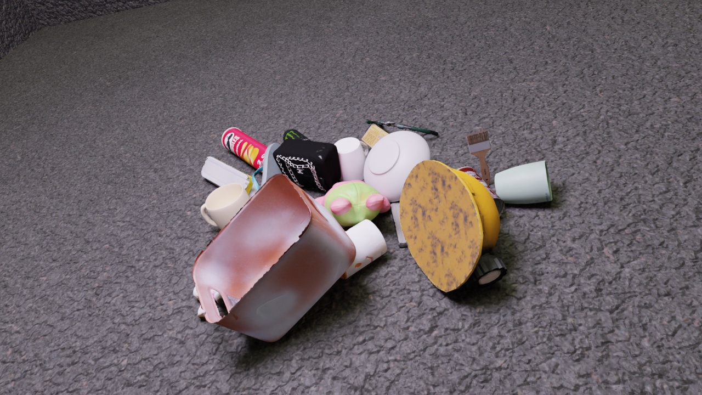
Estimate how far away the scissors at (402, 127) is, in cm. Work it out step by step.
Edge pixels: (366, 122), (438, 133)
Real size across the view ≈ 19.4 cm
Size in pixels = √((438 - 366)² + (133 - 122)²) = 73 px
Focal length ≈ 500 px
Depth = focal length · real size / size in pixels = 500 · 19.4 / 73 = 132.9 cm
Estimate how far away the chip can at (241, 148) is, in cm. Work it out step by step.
Edge pixels: (222, 133), (263, 159)
Real size across the view ≈ 13.4 cm
Size in pixels = √((263 - 222)² + (159 - 133)²) = 49 px
Depth = focal length · real size / size in pixels = 500 · 13.4 / 49 = 136.7 cm
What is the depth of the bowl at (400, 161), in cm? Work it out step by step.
Edge pixels: (415, 132), (374, 188)
Real size across the view ≈ 15.9 cm
Size in pixels = √((415 - 374)² + (188 - 132)²) = 69 px
Depth = focal length · real size / size in pixels = 500 · 15.9 / 69 = 115.2 cm
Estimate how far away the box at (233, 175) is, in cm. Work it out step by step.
Edge pixels: (203, 165), (256, 191)
Real size across the view ≈ 15.7 cm
Size in pixels = √((256 - 203)² + (191 - 165)²) = 59 px
Depth = focal length · real size / size in pixels = 500 · 15.7 / 59 = 133.1 cm
